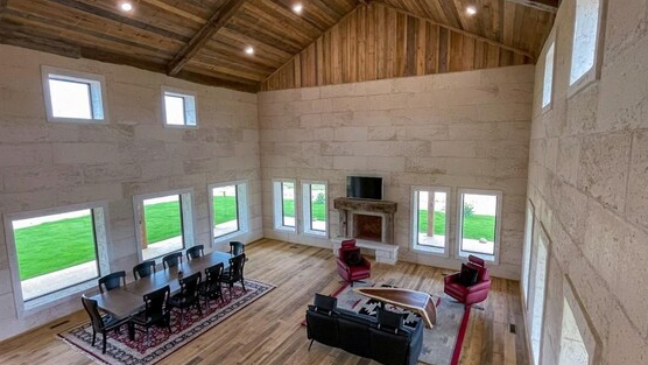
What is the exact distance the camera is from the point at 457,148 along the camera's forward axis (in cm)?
726

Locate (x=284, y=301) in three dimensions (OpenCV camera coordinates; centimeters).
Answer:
(-80, 250, 648)

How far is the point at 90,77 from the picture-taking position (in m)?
6.27

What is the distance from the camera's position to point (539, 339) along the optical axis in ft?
13.4

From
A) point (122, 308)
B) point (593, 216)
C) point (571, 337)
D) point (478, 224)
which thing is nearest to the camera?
point (593, 216)

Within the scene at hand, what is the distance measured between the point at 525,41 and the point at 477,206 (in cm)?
380

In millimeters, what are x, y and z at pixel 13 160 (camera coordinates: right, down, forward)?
(-5213, -376, 5402)

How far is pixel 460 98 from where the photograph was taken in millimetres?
7080

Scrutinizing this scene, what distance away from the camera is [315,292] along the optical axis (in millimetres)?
6809

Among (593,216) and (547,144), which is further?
(547,144)

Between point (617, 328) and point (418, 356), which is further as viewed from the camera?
point (418, 356)

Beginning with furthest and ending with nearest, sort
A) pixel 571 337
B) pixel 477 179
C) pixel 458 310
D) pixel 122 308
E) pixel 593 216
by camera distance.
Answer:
pixel 477 179
pixel 458 310
pixel 122 308
pixel 571 337
pixel 593 216

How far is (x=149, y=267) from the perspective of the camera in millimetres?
6437

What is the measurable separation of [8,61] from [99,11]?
164cm

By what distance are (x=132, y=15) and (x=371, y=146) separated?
5.88 meters

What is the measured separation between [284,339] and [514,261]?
5440 millimetres

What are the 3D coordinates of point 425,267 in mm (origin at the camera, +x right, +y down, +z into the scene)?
(2684, 2219, 7869)

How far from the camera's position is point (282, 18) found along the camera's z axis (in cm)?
742

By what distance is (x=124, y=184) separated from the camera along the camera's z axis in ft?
22.6

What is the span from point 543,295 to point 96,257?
809 cm

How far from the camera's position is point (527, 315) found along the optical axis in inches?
199

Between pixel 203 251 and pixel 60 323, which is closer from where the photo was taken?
pixel 60 323

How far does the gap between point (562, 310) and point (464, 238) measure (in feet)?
17.9
